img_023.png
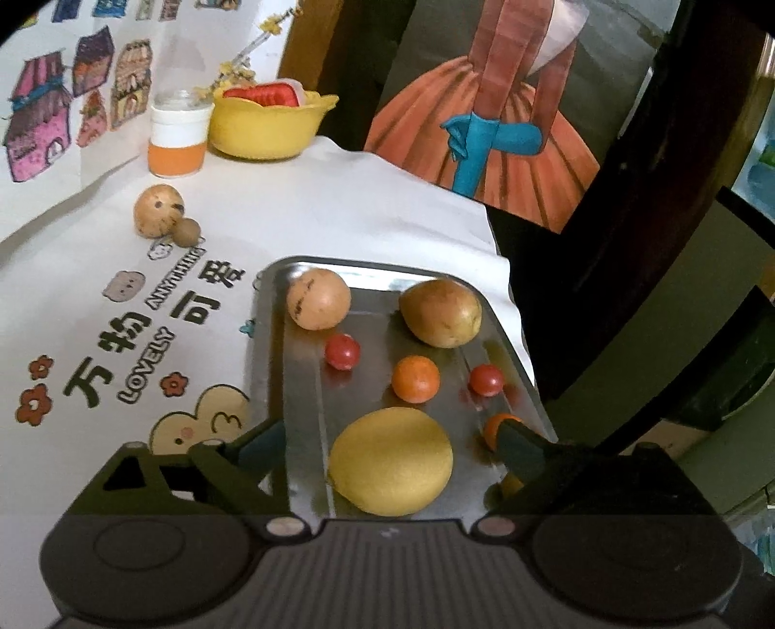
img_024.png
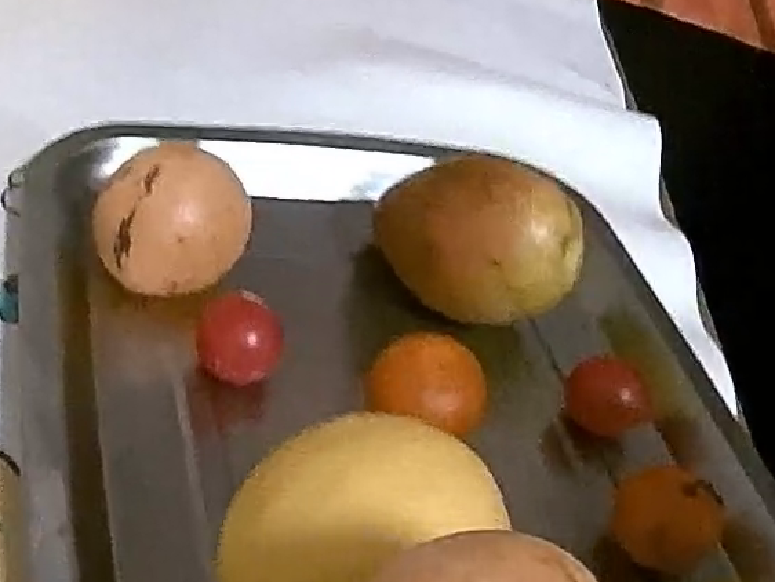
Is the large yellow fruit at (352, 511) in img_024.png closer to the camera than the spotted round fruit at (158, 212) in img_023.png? yes
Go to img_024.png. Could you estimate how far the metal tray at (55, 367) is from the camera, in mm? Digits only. 242
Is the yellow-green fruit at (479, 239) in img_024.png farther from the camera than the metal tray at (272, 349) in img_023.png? yes
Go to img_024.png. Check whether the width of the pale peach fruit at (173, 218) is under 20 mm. no
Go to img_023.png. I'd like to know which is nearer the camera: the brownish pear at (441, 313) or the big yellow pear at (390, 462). big yellow pear
